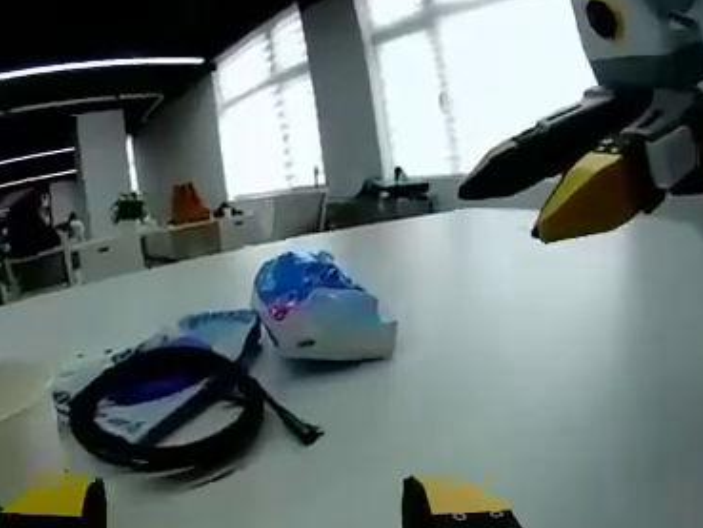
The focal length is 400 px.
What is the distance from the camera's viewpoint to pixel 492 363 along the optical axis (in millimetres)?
302

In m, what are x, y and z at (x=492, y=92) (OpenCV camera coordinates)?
(0.962, -1.107, 2.373)

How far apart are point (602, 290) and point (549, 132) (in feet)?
1.13

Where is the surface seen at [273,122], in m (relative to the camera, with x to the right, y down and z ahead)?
(-0.750, -1.455, 3.937)

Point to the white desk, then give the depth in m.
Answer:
(576, 365), 0.280 m

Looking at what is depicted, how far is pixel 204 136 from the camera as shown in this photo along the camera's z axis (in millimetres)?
4690

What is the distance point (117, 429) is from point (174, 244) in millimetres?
3347

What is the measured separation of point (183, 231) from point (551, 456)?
3.41 m

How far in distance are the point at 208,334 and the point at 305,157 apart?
138.90 inches

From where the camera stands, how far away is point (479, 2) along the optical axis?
7.401 feet

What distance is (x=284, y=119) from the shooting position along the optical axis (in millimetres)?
3817

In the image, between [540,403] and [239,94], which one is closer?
[540,403]

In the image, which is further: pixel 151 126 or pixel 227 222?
pixel 151 126

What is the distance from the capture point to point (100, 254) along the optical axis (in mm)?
2757

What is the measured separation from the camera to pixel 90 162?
447.6cm

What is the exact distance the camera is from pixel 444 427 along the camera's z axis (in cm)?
22.4

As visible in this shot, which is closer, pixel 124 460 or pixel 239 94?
pixel 124 460

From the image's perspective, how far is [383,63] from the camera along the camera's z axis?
2.95 meters
